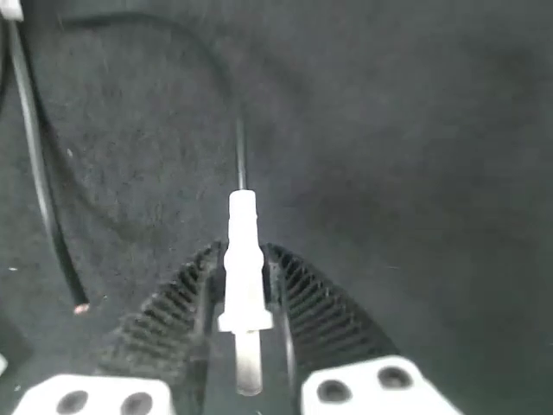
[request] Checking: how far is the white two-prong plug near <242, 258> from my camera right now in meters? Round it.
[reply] 0.12 m
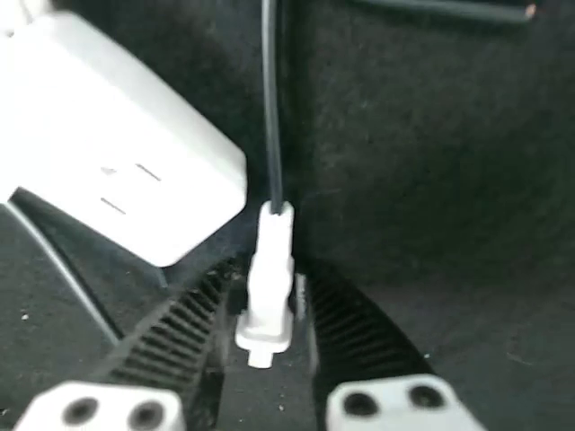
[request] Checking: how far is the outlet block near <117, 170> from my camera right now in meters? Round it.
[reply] 0.08 m
